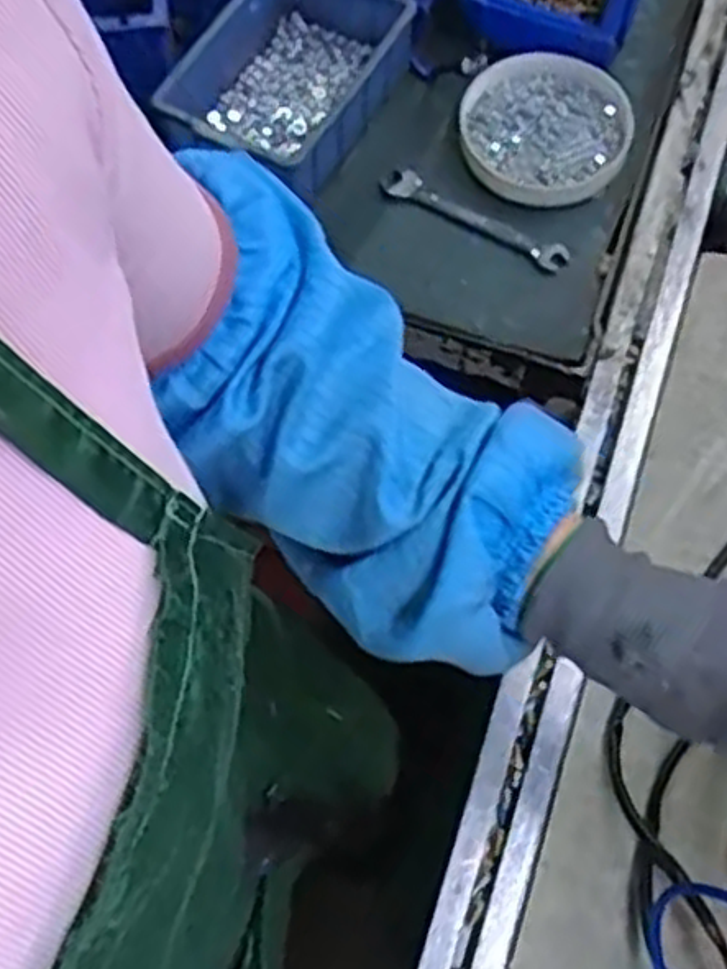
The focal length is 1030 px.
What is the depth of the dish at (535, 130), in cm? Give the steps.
Edges: (458, 130), (634, 130)
Physical span across the line of sight ≈ 11.0 cm
Span in the image = 634 - 458 = 176 px
Distance = focal length * physical span / span in the image = 1030 * 11.0 / 176 = 64.4 cm
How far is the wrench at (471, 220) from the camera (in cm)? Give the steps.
Edges: (386, 178), (568, 265)
Physical span across the line of sight ≈ 12.3 cm
Span in the image = sqrt((568 - 386)^2 + (265 - 178)^2) = 202 px
Distance = focal length * physical span / span in the image = 1030 * 12.3 / 202 = 62.7 cm
